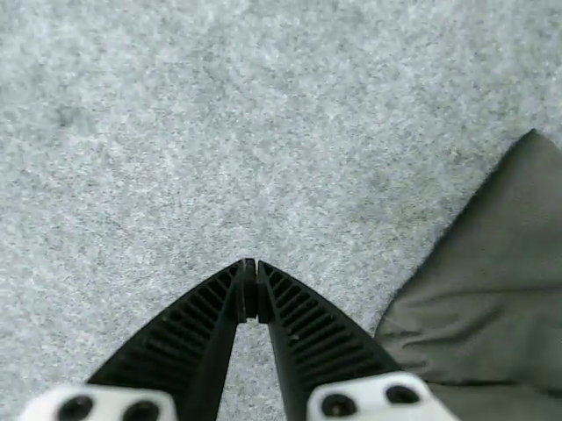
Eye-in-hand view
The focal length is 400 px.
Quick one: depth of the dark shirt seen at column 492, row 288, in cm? Approximately 20.9 centimetres.
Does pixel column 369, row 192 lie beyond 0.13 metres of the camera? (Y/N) Y
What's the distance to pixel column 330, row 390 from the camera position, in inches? Depth: 3.0 inches.
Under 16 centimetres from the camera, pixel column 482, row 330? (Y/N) N
